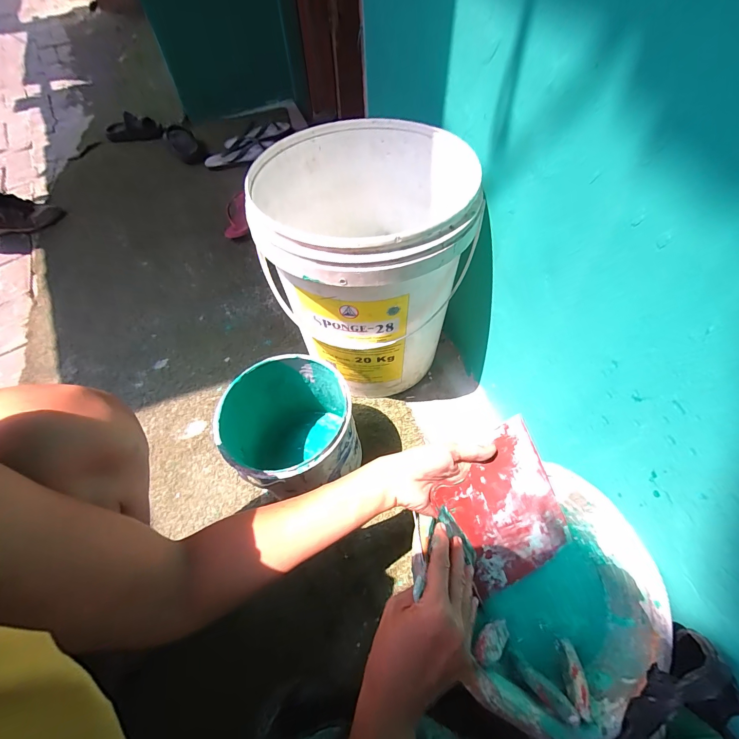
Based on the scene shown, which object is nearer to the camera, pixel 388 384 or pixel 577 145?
pixel 577 145

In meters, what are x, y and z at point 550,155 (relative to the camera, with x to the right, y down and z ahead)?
(0.185, -0.219, 0.350)

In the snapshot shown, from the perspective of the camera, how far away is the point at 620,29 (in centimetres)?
25.7

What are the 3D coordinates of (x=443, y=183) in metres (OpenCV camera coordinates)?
(0.121, -0.304, 0.560)

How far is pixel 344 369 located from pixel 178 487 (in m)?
0.36

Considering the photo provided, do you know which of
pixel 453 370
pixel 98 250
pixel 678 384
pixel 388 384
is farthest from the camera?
pixel 98 250

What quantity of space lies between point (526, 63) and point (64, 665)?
0.60 m

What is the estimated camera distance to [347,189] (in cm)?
59.5

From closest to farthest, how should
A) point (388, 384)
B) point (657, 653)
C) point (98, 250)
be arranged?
1. point (657, 653)
2. point (388, 384)
3. point (98, 250)

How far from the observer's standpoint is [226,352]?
771 millimetres

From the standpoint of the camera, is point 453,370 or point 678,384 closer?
point 678,384

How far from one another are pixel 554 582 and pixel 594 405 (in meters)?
0.22

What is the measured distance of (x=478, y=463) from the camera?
1.283 ft

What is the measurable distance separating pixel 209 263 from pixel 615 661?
1104 mm

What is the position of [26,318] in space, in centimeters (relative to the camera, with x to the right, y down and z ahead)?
(-91.3, -13.6, 91.0)

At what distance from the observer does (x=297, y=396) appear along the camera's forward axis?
1.939ft

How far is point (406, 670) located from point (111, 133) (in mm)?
1900

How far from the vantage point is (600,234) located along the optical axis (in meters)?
0.32

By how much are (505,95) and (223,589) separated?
1.905 ft

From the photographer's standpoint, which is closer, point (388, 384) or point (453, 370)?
point (388, 384)

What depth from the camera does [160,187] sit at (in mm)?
1205

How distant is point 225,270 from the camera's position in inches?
36.52

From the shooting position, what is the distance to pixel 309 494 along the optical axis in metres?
0.36
